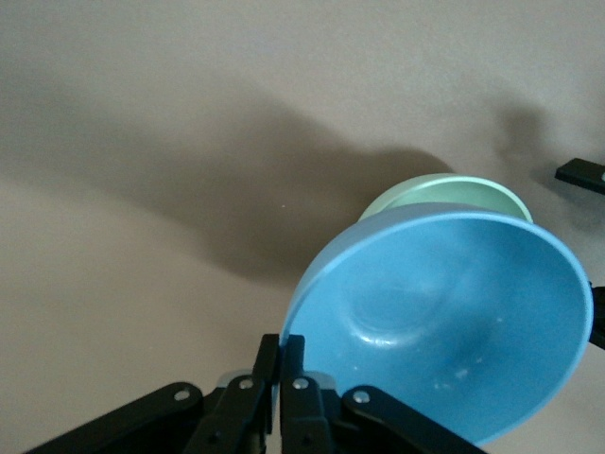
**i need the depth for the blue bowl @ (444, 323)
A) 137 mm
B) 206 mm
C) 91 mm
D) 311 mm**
B

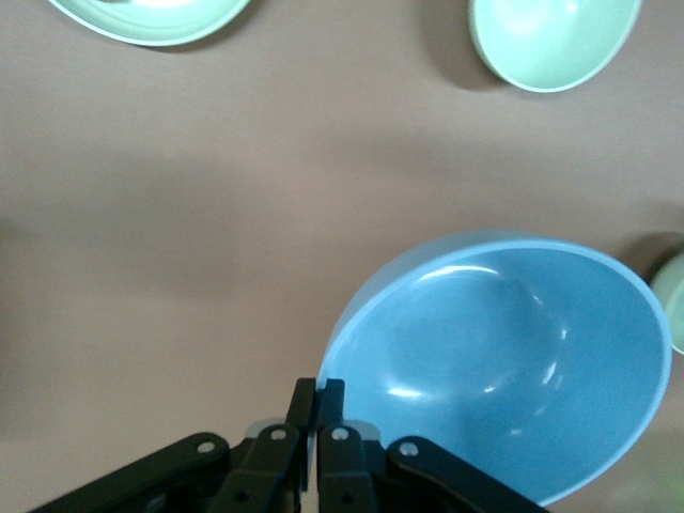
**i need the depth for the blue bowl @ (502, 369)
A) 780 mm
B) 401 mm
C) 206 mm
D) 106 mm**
C

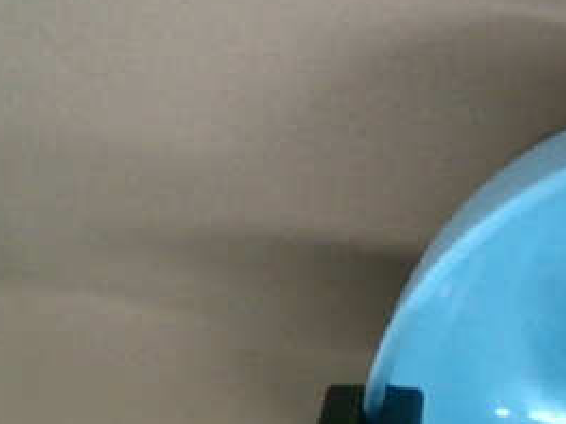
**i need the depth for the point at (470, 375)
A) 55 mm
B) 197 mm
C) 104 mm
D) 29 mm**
B

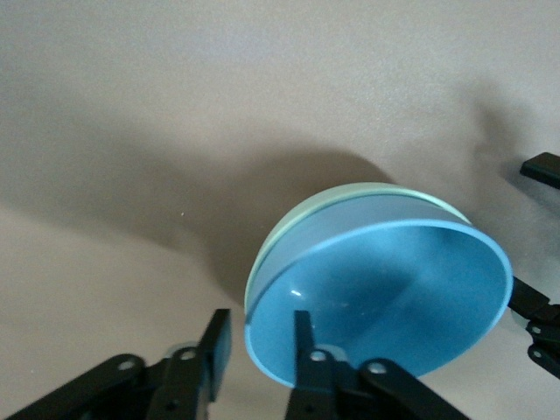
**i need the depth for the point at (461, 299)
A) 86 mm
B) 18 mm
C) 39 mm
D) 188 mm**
D

